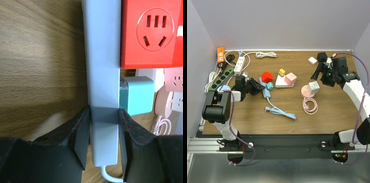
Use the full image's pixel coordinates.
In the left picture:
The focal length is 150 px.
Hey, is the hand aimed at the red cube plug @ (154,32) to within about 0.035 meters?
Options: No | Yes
No

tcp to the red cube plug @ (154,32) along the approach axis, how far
0.021 meters

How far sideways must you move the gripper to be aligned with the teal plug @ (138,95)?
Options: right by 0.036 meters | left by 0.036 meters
right by 0.036 meters

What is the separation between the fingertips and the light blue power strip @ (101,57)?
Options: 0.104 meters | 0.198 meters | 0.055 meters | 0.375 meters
0.055 meters

